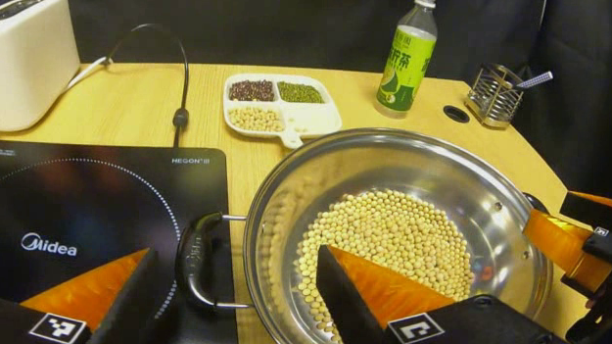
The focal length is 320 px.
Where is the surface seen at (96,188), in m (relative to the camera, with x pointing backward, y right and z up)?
(-0.208, -0.163, -0.022)

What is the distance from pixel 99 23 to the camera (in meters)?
0.451

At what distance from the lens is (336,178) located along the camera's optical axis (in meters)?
0.275

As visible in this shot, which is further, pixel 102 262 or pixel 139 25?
pixel 139 25

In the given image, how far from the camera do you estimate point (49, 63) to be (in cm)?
29.2

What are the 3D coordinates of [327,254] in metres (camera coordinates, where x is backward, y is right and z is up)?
(-0.152, 0.012, -0.047)

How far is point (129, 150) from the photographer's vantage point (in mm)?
248

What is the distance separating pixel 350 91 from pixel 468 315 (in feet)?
1.505

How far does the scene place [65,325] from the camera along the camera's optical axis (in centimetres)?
6.5

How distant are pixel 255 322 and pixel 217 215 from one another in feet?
0.303

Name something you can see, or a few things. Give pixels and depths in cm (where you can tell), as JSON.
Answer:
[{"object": "stainless steel pot", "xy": [503, 226]}, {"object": "black induction cooktop", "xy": [52, 207], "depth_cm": 18.1}, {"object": "white toaster", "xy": [13, 59], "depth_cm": 21.2}]

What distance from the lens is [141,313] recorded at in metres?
0.109

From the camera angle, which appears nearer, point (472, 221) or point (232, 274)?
point (232, 274)

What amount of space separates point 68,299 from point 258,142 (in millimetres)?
286

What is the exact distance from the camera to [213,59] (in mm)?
585

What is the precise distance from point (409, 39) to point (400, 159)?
0.664 feet

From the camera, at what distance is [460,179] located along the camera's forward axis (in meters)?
0.289

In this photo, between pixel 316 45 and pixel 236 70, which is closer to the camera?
pixel 236 70
